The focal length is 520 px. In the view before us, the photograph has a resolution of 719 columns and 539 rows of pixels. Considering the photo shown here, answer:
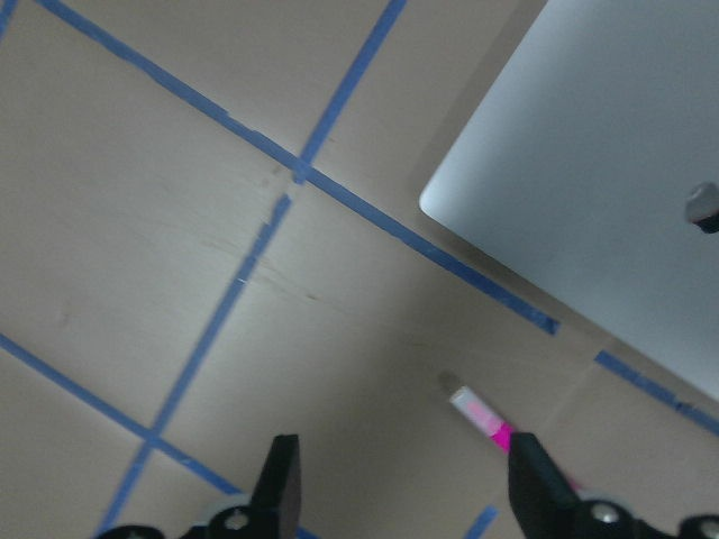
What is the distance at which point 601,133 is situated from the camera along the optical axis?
0.361 m

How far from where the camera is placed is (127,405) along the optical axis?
1.445 feet

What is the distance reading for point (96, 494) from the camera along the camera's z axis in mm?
449

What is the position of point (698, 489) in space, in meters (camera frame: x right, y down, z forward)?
(0.255, 0.165, 0.393)

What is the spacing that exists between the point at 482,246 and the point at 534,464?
0.259 meters

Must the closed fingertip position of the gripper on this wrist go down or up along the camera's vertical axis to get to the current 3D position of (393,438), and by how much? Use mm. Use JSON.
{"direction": "down", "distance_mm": 78}

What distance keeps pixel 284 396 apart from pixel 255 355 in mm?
42

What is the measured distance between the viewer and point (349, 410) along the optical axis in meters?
0.422

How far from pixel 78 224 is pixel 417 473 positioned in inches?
13.48

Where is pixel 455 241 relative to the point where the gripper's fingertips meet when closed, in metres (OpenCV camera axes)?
(0.057, -0.080, 0.227)

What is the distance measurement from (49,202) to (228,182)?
153 millimetres

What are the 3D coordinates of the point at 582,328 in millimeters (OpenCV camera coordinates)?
(163, 42, 387)

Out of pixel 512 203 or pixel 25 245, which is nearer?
pixel 512 203

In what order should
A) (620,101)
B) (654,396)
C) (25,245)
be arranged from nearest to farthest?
(620,101), (654,396), (25,245)

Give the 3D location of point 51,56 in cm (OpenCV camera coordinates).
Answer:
(-24.1, -16.6, 40.1)

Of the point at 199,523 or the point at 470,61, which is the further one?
the point at 199,523

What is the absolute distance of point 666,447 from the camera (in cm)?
39.4

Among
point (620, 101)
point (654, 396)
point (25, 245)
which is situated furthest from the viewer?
point (25, 245)

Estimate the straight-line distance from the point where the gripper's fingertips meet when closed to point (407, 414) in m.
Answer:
0.264

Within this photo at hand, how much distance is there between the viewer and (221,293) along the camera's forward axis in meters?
0.412

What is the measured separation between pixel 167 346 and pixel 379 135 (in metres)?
0.241

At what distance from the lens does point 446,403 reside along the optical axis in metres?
0.410

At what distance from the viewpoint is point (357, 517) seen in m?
0.432

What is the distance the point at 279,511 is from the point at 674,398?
36.8 centimetres

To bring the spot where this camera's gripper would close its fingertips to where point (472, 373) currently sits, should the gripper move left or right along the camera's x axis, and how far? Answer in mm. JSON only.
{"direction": "right", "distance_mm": 73}

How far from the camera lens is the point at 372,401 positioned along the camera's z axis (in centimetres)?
41.8
